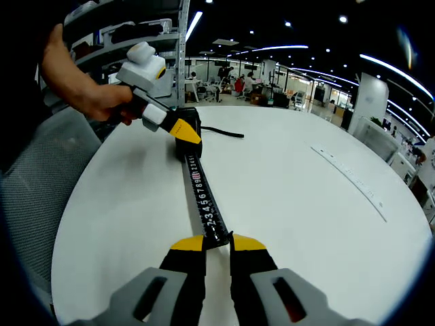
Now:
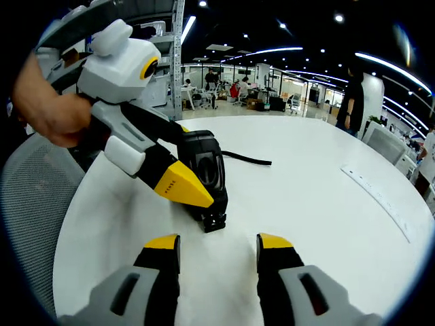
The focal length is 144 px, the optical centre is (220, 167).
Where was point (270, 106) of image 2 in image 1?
[273, 102]
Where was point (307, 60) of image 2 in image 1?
[313, 58]
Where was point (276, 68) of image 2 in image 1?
[282, 65]
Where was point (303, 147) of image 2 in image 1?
[280, 129]
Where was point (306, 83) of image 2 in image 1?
[312, 81]
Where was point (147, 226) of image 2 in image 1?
[149, 165]
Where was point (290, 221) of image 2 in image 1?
[246, 168]
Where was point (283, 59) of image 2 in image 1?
[289, 56]
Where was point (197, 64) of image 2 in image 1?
[203, 58]
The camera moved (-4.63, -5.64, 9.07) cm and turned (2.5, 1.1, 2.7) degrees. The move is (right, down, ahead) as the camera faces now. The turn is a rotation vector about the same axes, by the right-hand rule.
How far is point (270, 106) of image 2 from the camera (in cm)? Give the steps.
Match in image 1: (273, 102)
Lens distortion: too large to triangulate
Estimated depth ≈ 431.7 cm
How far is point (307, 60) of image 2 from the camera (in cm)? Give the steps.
Match in image 1: (313, 58)
Lens distortion: too large to triangulate
Estimated depth ≈ 374.2 cm
